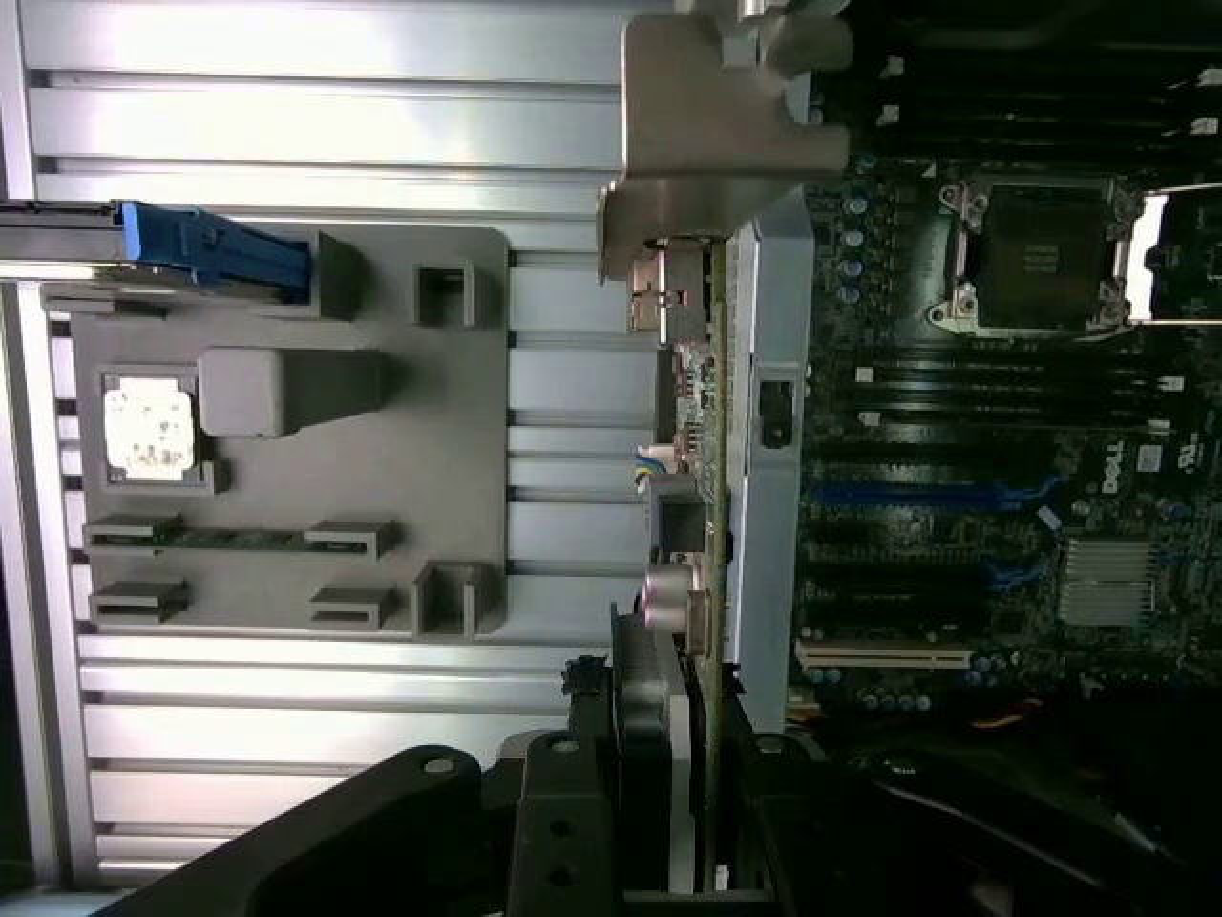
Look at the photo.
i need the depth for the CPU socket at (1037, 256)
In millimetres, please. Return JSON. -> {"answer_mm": 356}
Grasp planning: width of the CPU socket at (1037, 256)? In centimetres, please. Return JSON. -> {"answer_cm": 8.4}
